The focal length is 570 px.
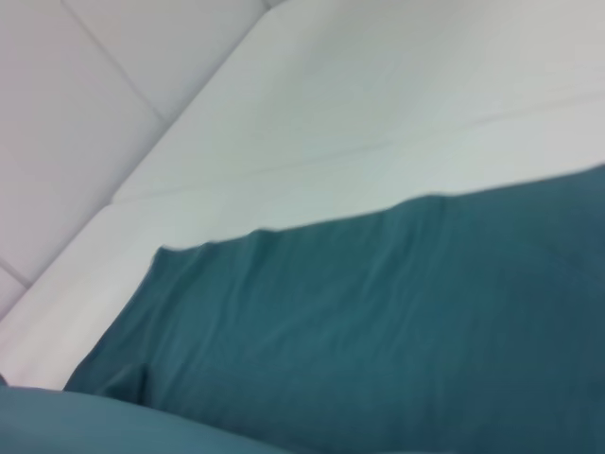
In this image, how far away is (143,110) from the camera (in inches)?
42.58

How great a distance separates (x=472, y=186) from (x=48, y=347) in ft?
1.79

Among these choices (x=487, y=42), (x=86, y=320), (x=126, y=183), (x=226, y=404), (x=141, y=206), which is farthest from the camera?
(x=126, y=183)

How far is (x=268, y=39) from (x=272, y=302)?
76.6cm

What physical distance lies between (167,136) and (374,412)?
2.710 ft

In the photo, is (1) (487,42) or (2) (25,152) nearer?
(1) (487,42)

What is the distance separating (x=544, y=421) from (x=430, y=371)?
7.3 cm

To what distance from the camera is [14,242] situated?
0.91 metres

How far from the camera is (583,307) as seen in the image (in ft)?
1.05

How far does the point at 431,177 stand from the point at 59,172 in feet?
2.31

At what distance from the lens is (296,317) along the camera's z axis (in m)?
0.46

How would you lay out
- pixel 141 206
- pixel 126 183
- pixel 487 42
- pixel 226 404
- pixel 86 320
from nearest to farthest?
pixel 226 404, pixel 487 42, pixel 86 320, pixel 141 206, pixel 126 183

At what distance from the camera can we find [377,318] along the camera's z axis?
0.41 metres

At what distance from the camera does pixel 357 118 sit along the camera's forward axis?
656mm

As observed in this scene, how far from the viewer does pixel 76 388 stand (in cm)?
56.8

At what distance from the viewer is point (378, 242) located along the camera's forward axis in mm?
469

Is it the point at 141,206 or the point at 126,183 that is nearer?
the point at 141,206

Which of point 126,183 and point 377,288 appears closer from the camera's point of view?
point 377,288

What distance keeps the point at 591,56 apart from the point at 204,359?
1.354 feet

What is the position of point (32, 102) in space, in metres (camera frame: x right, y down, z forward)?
(-0.447, -0.206, 0.939)

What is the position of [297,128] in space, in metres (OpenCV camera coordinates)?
(-0.014, -0.131, 0.741)

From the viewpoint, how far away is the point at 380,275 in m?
0.44

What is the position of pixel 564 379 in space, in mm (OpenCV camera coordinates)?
(132, 77, 298)
